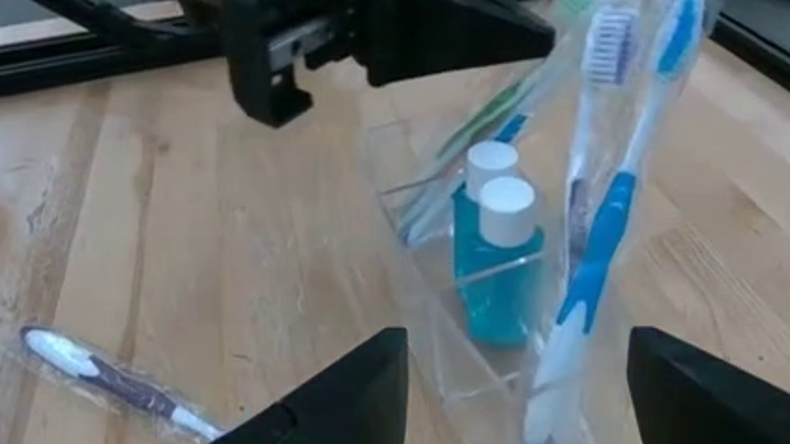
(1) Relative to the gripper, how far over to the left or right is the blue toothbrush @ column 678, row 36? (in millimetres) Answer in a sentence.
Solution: The lateral shift required before the jaws line up with the blue toothbrush @ column 678, row 36 is 63 millimetres to the right.
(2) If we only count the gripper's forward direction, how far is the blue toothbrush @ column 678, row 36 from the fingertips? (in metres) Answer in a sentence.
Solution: The along-axis distance from the fingertips to the blue toothbrush @ column 678, row 36 works out to 0.119 metres.
